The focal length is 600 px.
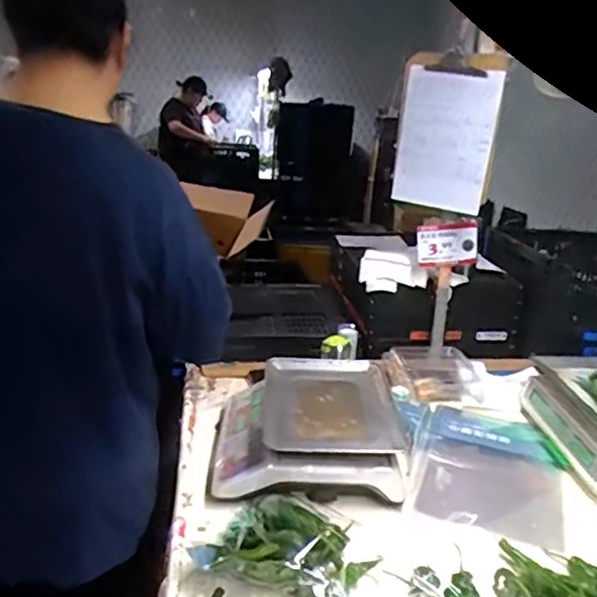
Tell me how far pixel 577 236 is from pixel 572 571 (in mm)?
1169

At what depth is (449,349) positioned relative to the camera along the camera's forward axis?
1418mm

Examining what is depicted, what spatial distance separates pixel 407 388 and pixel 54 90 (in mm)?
829

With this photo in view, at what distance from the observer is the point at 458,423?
4.049ft

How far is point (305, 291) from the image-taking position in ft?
5.359

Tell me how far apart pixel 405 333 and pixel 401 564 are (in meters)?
0.661

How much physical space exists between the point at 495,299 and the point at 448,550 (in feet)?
2.452

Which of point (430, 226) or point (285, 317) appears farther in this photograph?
point (285, 317)

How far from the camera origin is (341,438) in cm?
99.5

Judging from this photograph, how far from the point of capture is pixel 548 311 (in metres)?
1.500

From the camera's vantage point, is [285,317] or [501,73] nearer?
[501,73]

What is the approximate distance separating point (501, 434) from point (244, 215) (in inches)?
52.71

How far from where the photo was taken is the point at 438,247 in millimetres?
1346

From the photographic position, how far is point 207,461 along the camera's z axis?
108.7 cm

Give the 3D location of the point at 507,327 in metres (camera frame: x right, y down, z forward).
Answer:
(0.521, 0.073, 1.494)

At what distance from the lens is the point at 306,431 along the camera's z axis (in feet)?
3.293

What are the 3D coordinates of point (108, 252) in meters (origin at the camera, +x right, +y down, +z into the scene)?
(-0.365, -0.089, 1.151)

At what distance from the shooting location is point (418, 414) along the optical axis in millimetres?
1188

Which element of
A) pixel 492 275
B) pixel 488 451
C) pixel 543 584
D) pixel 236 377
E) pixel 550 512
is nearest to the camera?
pixel 543 584

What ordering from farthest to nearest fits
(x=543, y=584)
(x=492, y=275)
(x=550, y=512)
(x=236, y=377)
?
(x=492, y=275), (x=236, y=377), (x=550, y=512), (x=543, y=584)

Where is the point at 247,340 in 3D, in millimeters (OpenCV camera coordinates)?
(-119, 98, 1399)

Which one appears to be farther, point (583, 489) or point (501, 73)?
point (501, 73)

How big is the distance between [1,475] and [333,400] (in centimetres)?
103.3
